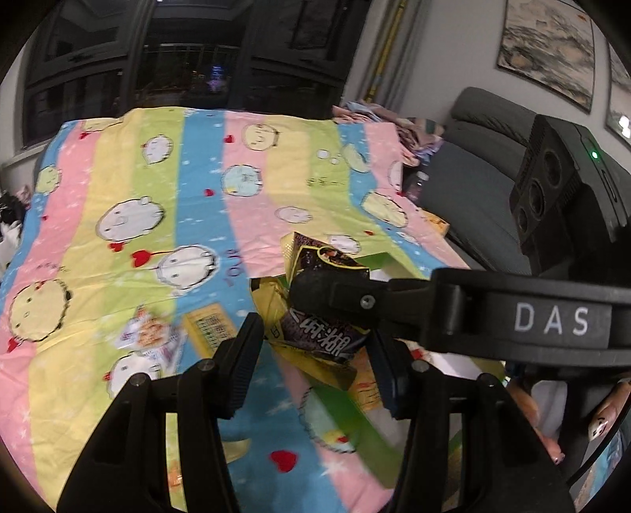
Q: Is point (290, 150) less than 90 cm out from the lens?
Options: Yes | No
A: Yes
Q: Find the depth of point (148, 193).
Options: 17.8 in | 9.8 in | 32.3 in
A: 17.8 in
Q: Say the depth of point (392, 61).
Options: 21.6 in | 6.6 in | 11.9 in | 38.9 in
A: 38.9 in
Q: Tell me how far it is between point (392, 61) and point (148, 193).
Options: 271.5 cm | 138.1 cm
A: 138.1 cm
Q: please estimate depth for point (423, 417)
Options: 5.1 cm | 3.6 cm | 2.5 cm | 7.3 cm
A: 5.1 cm
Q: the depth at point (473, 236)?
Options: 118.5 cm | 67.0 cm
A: 67.0 cm
